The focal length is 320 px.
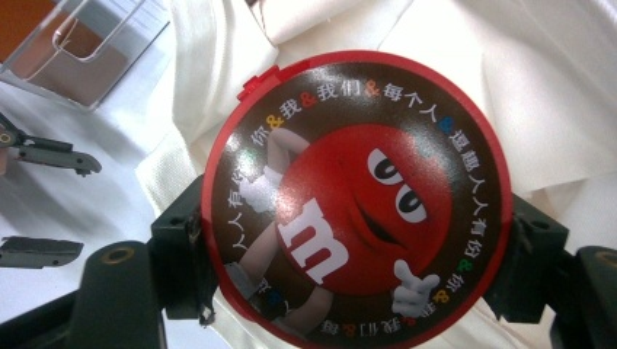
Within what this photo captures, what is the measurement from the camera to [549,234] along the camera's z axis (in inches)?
2.69

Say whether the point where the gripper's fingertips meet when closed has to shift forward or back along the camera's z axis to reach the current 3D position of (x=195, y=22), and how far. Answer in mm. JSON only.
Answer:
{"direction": "forward", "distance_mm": 40}

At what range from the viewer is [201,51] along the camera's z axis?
15.5cm

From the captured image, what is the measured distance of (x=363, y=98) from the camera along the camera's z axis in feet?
0.238

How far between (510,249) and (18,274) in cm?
31.3

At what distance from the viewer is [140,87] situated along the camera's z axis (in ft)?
0.804

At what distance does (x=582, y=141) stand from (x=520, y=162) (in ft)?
0.101

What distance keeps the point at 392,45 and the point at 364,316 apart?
19.0 centimetres

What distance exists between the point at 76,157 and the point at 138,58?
98 mm

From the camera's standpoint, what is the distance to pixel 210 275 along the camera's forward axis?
7.9 cm

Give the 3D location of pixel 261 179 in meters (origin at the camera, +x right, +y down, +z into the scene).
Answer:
(-0.011, 0.001, 0.076)

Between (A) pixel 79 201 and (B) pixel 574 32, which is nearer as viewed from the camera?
(B) pixel 574 32

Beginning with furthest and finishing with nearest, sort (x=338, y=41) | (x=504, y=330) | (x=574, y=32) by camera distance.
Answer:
(x=338, y=41) → (x=504, y=330) → (x=574, y=32)

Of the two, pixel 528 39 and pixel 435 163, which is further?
pixel 528 39

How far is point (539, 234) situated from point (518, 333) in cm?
13.9

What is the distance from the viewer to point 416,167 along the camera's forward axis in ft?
0.244

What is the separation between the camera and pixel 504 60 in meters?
0.189

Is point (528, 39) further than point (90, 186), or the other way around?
point (90, 186)

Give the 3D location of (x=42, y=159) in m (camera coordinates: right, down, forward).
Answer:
(-0.156, -0.009, 0.184)

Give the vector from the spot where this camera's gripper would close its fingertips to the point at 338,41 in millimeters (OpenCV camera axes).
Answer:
(12, -99, 107)

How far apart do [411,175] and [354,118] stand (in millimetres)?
19

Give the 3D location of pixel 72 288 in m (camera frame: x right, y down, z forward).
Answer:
(-0.175, 0.085, 0.233)

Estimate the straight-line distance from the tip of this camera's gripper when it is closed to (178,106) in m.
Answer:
0.084

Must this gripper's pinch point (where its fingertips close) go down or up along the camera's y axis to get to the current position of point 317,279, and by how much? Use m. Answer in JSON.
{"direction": "down", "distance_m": 0.020}

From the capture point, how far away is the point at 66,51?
0.625ft

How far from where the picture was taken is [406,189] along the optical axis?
7.5 cm

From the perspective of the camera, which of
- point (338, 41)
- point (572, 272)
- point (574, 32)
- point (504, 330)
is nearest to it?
point (572, 272)
